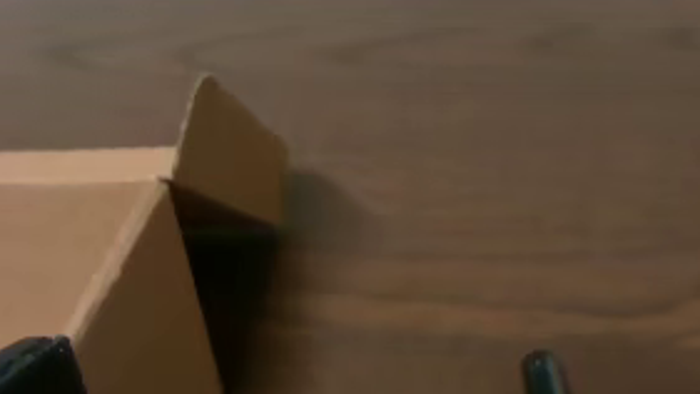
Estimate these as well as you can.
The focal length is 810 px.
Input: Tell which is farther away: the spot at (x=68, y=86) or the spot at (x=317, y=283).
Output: the spot at (x=68, y=86)
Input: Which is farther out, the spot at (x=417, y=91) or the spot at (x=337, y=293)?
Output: the spot at (x=417, y=91)
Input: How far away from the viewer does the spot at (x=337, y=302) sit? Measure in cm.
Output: roughly 35.6 cm
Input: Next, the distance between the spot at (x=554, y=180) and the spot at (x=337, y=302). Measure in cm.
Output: roughly 13.0 cm
